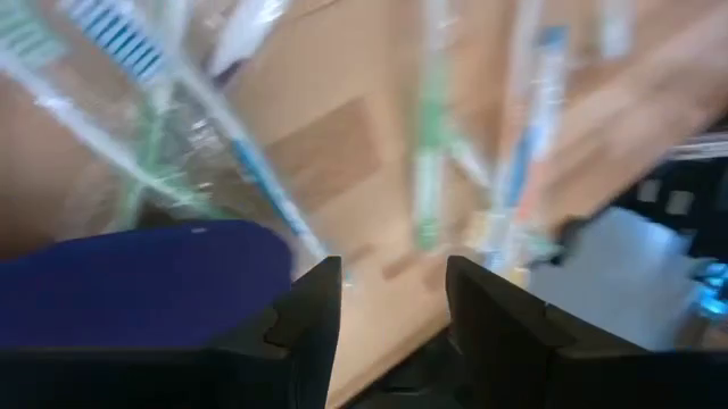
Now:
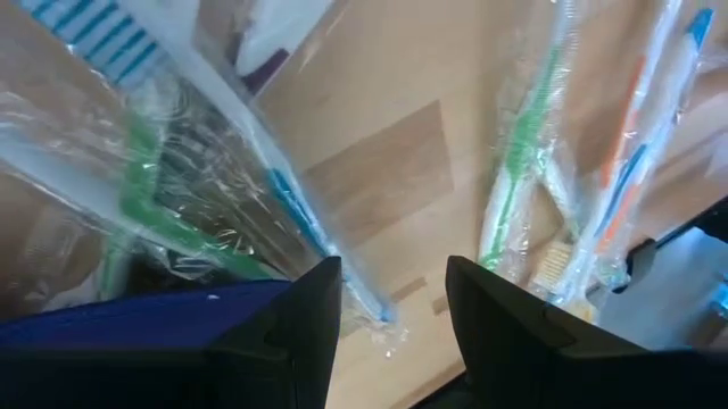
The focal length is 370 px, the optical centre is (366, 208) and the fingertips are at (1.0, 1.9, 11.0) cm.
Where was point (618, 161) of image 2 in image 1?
[516, 142]
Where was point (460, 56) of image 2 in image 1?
[374, 62]
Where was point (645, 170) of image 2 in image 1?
[544, 151]
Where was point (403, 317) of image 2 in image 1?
[355, 278]
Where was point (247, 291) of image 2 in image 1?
[222, 226]
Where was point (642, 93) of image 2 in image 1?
[521, 89]
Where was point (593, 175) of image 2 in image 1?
[496, 154]
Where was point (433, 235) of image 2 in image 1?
[373, 204]
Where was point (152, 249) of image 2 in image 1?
[157, 195]
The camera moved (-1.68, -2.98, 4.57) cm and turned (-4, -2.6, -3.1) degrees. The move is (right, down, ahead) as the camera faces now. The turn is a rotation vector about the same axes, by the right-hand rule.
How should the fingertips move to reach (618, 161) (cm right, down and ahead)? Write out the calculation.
Match in image 1: (516, 142)
Lens distortion: small
With the camera's turn undone = (516, 142) rotated by (4, 2.6, 3.1) degrees = (542, 122)
Parallax in x = 542 - 618 = -76 px
Pixels from centre = 542 - 366 = 176 px
Depth = (focal length * move right - pixels from centre * move ahead) / parallax = (370 * (-1.68) - 176 * 4.57) / (-76) = (-621.6 - 804.32) / (-76) = -1425.92 / (-76) = 18.8 cm
Right of the camera ≈ 13.0 cm
Down from the camera ≈ -2.4 cm
Offset = (right, down, depth) - fingertips = (13.0, -2.4, 18.8) - (1.0, 1.9, 11.0) = (12.0, -4.3, 7.8) cm
Would the fingertips close on that exact spot? no
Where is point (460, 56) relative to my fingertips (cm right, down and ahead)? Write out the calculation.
Match in image 1: (374, 62)
Lens distortion: small
With the camera's turn undone = (374, 62) rotated by (4, 2.6, 3.1) degrees = (400, 32)
Parallax in x = 400 - 460 = -60 px
Pixels from centre = 400 - 366 = 34 px
Depth = (focal length * move right - pixels from centre * move ahead) / parallax = (370 * (-1.68) - 34 * 4.57) / (-60) = (-621.6 - 155.38) / (-60) = -776.98 / (-60) = 12.9 cm
Right of the camera = (x - centre x) * depth / focal length = (460 - 366) * 12.9 / 370 = 3.3 cm
Down from the camera = (y - centre y) * depth / focal length = (56 - 208) * 12.9 / 370 = -5.3 cm
Offset = (right, down, depth) - fingertips = (3.3, -5.3, 12.9) - (1.0, 1.9, 11.0) = (2.3, -7.2, 1.9) cm
Would the fingertips close on that exact spot? no
